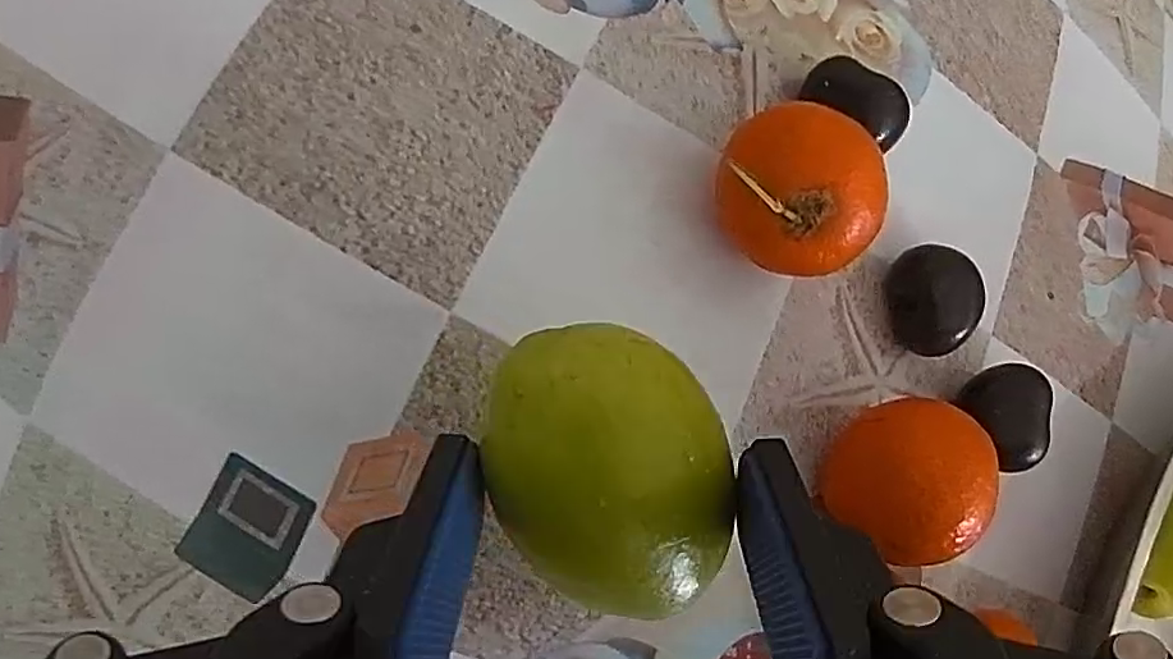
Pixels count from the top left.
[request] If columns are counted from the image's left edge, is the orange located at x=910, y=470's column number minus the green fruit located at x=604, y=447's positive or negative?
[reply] positive
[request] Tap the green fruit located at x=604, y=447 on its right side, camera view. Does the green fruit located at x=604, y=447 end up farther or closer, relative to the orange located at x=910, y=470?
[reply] farther
